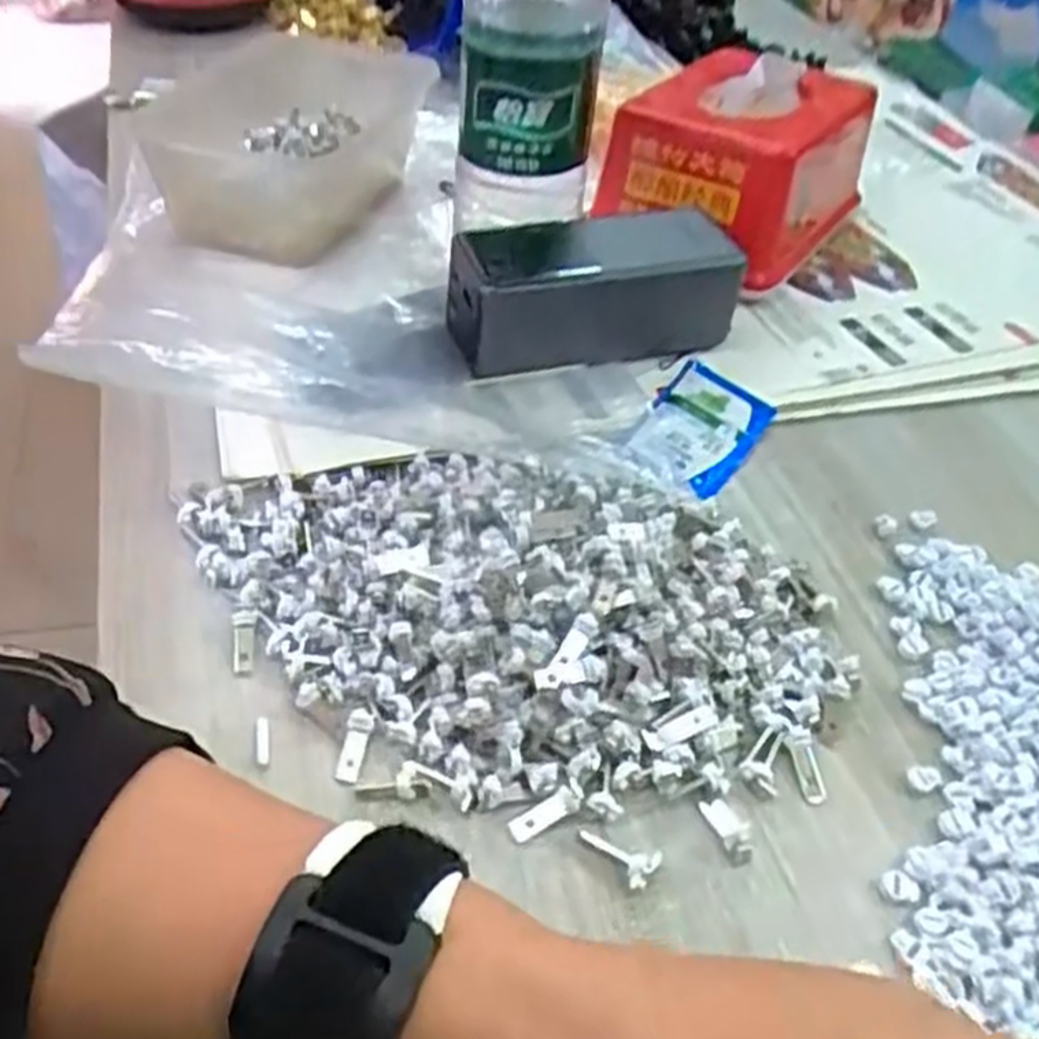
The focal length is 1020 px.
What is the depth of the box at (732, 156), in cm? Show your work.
Endpoints: (612, 127), (859, 204)
Real size ~ 13.5 cm
Apparent size = sqrt((859 - 612)**2 + (204 - 127)**2) = 259 px
Depth = focal length * real size / apparent size = 1020 * 13.5 / 259 = 53.2 cm
